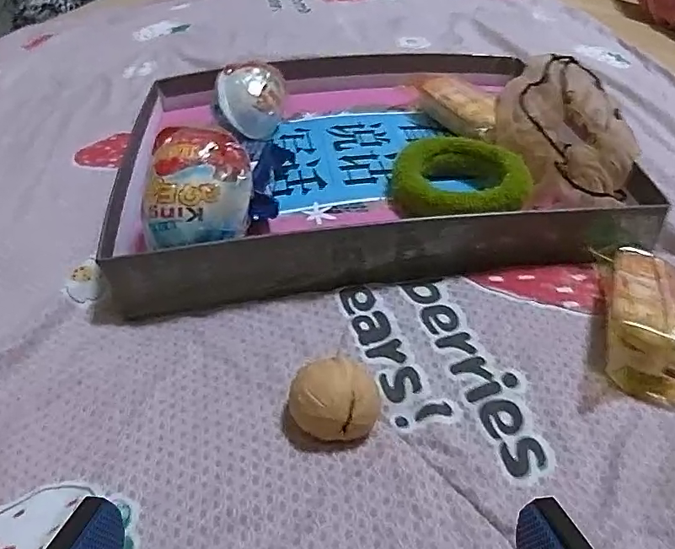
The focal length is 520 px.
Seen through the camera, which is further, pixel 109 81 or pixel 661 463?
pixel 109 81

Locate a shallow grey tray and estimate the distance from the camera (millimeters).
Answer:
(385, 262), 248 millimeters

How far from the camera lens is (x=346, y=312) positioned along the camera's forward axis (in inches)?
9.45

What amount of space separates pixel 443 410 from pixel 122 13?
79.8cm

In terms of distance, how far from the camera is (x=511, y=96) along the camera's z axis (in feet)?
0.952

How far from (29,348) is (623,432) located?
0.263 meters

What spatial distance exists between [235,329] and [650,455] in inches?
7.25

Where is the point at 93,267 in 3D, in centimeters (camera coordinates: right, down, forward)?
(-13.1, -0.7, 26.1)

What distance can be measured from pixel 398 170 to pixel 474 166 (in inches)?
2.11

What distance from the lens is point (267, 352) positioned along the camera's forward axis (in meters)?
0.220

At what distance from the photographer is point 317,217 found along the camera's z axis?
0.943 feet

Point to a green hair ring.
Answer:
(458, 174)

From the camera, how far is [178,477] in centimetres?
16.9

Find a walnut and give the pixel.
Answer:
[333, 404]

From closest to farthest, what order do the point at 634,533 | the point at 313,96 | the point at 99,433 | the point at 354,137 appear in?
the point at 634,533
the point at 99,433
the point at 354,137
the point at 313,96

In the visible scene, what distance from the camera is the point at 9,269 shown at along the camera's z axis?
259 millimetres

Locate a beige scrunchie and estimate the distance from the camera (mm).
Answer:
[567, 133], 287 mm

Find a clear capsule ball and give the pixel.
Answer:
(252, 88)

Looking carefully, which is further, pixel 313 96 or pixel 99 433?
pixel 313 96

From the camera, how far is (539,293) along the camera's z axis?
0.244 m

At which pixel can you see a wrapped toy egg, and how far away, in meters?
(195,185), 0.225 meters

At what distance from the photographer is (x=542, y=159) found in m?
0.284

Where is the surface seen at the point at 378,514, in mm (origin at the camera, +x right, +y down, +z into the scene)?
(14, 78, 158)
